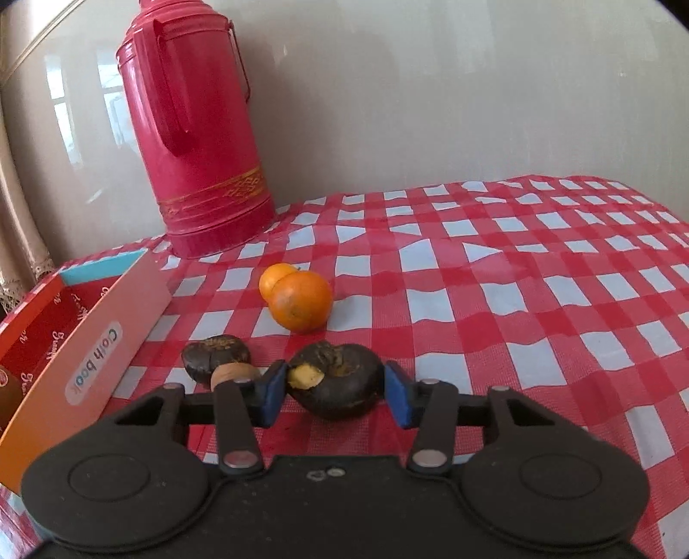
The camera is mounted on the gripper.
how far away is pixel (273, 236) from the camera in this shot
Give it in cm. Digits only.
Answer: 35.6
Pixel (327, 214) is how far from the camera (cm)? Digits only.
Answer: 37.7
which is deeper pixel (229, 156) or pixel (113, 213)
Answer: pixel (113, 213)
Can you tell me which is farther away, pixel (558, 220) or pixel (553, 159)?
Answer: pixel (553, 159)
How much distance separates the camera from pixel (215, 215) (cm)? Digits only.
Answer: 33.9
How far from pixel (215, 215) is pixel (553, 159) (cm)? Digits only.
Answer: 49.9
